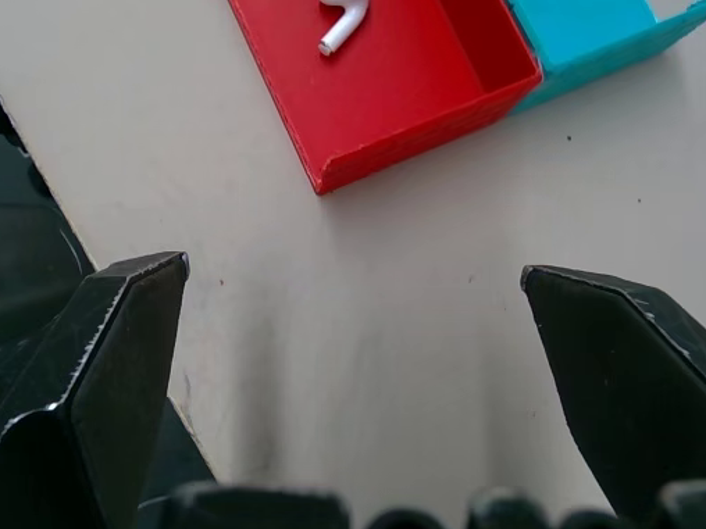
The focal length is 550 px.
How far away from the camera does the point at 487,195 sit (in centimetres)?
18.2

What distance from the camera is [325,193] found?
0.578 ft

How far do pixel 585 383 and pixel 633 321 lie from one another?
0.016 metres

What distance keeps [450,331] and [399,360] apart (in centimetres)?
1.9

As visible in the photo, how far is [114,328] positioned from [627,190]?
0.572ft

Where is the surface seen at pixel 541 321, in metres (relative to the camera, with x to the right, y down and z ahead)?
(0.034, 0.010, 0.101)

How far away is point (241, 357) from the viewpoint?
0.164 meters

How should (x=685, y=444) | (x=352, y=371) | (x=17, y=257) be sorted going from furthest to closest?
(x=17, y=257) > (x=352, y=371) > (x=685, y=444)

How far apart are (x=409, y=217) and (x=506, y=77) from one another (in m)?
0.053

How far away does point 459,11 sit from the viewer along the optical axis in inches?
7.15

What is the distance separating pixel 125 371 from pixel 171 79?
0.135m

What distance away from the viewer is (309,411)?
0.539 feet

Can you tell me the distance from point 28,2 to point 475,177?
0.530ft

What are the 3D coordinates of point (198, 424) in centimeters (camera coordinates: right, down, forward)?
(-4.5, 4.7, 15.9)

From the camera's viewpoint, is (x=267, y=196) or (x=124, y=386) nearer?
(x=124, y=386)

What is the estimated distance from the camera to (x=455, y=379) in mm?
171

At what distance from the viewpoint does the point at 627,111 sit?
192 mm

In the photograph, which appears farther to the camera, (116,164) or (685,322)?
(116,164)

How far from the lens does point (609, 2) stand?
19.6cm

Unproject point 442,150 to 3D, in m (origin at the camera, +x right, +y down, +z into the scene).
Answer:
(0.030, -0.038, 0.183)

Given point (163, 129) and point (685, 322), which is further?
point (163, 129)

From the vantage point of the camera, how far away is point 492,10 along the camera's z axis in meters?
0.167

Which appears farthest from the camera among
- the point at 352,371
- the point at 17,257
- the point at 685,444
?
the point at 17,257
